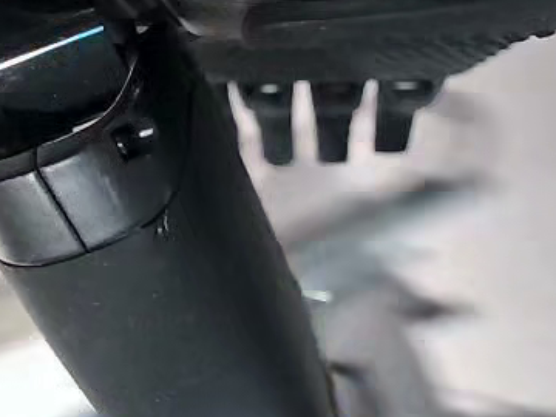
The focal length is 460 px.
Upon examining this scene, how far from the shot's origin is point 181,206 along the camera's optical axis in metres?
0.063

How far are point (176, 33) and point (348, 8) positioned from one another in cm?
2.3

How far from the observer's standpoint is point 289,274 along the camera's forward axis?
3.44 inches

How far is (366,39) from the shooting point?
2.49 inches

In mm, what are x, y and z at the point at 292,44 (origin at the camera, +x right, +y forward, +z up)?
(2, 63, 22)

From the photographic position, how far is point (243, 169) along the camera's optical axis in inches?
3.10

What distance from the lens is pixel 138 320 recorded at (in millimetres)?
66

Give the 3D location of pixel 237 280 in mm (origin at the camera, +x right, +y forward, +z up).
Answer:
(-6, 71, -11)

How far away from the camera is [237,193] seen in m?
0.073

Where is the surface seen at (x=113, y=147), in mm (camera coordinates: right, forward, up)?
(-20, 55, 7)

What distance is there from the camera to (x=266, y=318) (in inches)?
3.03

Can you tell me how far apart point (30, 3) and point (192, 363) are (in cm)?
5.3

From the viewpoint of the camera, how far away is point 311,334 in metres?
0.090

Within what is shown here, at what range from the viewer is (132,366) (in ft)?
0.229

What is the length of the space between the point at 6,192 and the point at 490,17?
60 millimetres

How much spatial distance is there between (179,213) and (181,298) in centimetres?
1.3
